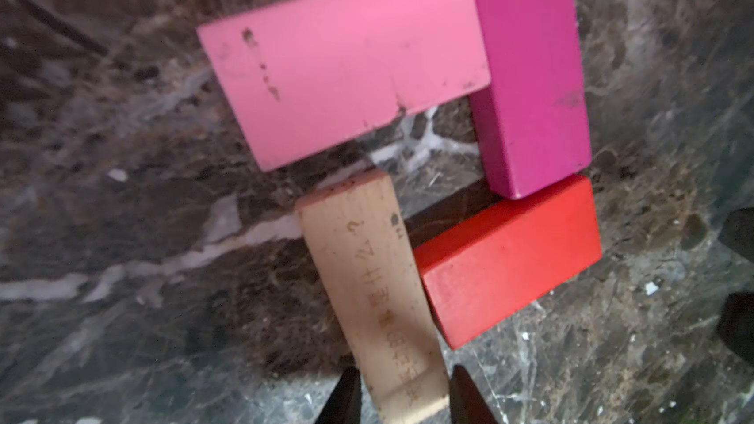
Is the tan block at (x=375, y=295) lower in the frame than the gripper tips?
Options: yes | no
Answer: no
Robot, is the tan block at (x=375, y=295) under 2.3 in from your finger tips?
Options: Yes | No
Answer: Yes
